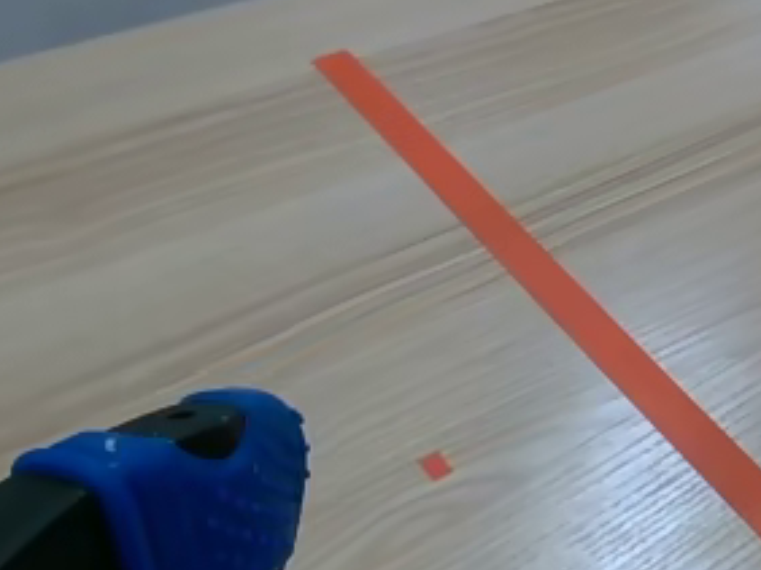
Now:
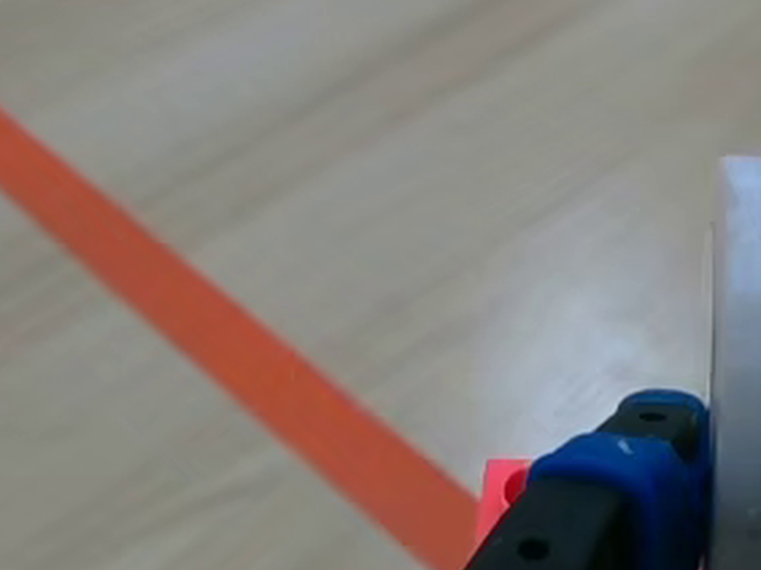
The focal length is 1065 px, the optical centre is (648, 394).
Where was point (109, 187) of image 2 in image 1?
[505, 202]
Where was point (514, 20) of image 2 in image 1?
out of view
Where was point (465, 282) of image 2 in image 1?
[747, 318]
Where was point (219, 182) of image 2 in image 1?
[581, 214]
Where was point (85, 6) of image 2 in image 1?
[480, 63]
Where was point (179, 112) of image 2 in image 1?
[551, 157]
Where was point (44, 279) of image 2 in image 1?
[467, 258]
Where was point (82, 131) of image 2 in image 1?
[484, 157]
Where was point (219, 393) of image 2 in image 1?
[586, 358]
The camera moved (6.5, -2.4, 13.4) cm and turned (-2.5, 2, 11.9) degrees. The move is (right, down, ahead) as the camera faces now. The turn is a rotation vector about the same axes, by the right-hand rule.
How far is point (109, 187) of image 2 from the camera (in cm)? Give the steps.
Same point in image 1: (505, 202)
Lens distortion: small
Corrected for the turn = (505, 202) rotated by (2.5, -2, -11.9) degrees = (424, 191)
Shift in x = 424 - 109 = 315 px
Pixels from centre = 424 - 648 = -224 px
Depth = (focal length * move right - pixels from centre * move ahead) / shift = (1065 * 6.5 - (-224) * 13.4) / 315 = (6922.5 - (-3001.6)) / 315 = 9924.1 / 315 = 31.5 cm
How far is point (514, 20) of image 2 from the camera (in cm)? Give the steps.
Same point in image 1: out of view, so can't triangulate
Depth by eye ≈ 36.7 cm
